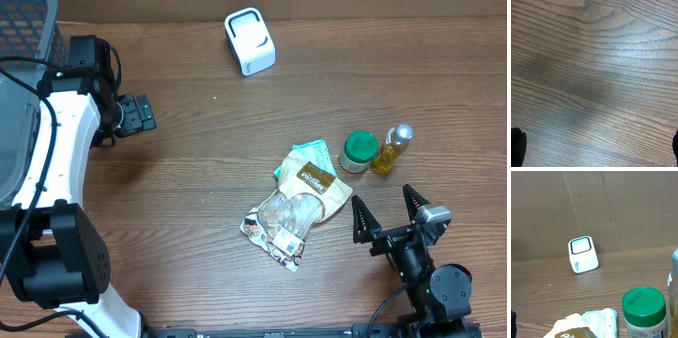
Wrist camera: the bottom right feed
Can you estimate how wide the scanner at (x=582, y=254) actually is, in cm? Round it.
9 centimeters
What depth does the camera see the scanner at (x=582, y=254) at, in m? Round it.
0.54 meters
